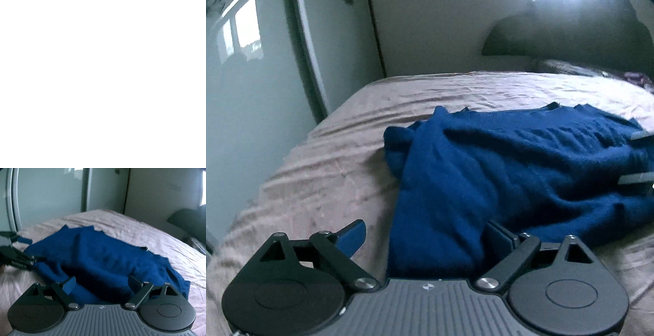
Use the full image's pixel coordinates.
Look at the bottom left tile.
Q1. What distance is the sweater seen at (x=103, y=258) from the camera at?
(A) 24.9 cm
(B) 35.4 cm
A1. (A) 24.9 cm

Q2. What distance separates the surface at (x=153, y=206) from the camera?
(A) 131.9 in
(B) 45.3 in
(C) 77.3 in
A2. (B) 45.3 in

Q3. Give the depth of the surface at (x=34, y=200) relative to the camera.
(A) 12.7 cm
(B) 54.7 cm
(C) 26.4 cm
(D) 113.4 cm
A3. (B) 54.7 cm

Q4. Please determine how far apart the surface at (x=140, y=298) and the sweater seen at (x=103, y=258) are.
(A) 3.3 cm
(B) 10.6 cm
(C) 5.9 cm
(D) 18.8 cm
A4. (D) 18.8 cm

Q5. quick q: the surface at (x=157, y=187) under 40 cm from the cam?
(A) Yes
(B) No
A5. (B) No

